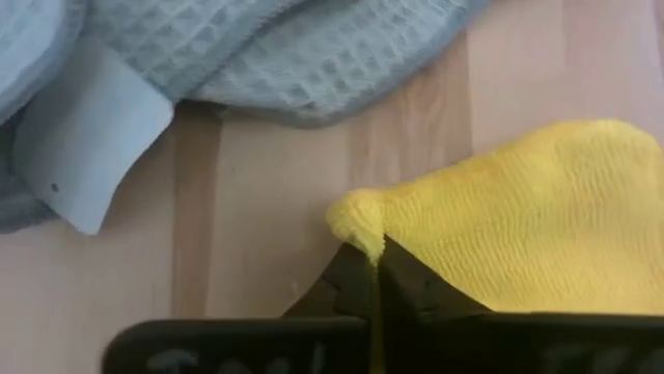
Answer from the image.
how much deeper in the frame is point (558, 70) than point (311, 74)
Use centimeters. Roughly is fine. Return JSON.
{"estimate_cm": 3}

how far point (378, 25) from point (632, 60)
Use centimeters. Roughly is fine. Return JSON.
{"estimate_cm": 11}

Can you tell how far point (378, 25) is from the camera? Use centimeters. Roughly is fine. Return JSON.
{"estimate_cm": 11}

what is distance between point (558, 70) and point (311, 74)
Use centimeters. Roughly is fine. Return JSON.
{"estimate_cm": 10}

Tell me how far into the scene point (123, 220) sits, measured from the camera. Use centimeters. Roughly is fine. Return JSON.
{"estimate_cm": 10}

